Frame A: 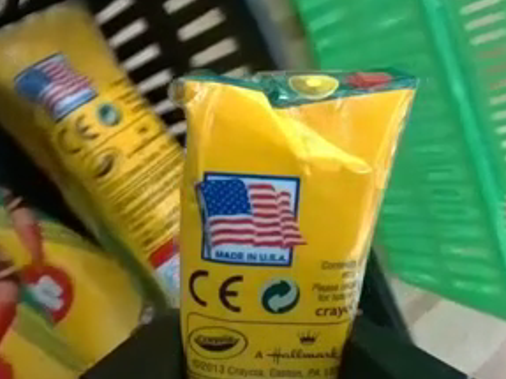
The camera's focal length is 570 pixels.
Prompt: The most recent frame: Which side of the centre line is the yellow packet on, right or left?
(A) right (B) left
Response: (B)

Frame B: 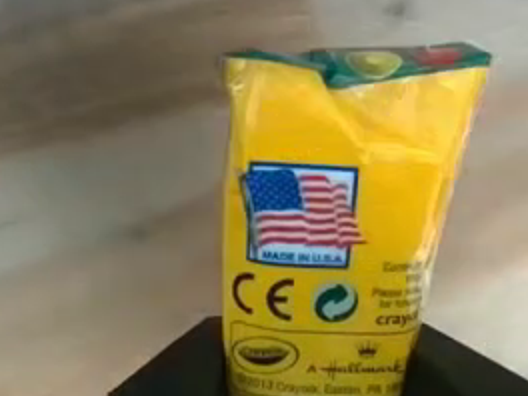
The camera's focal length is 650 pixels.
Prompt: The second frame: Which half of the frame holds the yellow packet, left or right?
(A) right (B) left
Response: (A)

